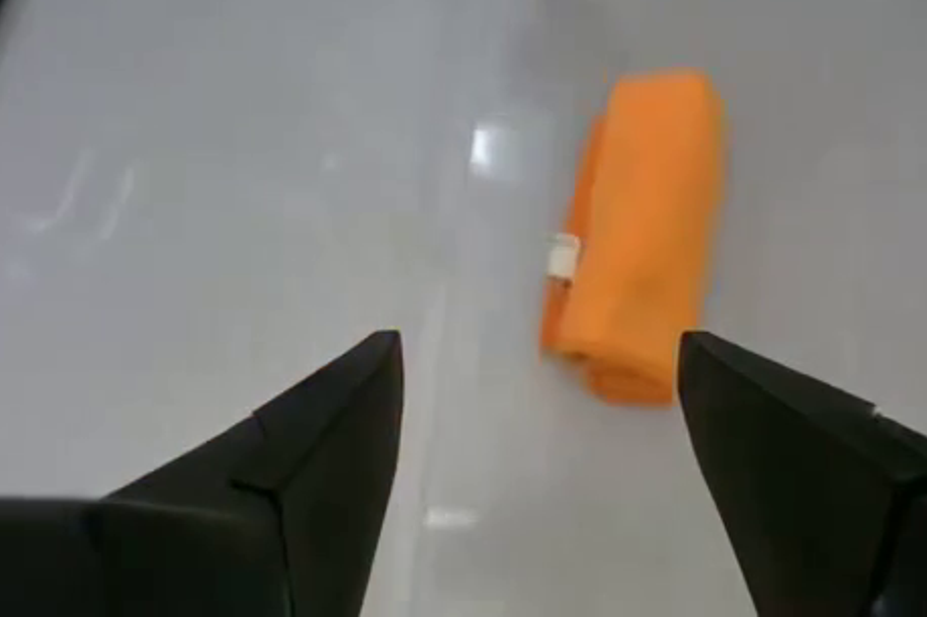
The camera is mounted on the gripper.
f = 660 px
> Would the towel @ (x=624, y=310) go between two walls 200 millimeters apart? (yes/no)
yes
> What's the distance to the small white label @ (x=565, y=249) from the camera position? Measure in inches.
11.5 inches
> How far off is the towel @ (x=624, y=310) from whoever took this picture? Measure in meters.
0.267 meters
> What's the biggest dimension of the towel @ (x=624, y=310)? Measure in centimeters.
15.6 centimeters
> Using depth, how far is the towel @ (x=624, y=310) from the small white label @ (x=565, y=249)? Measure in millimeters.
41 millimeters
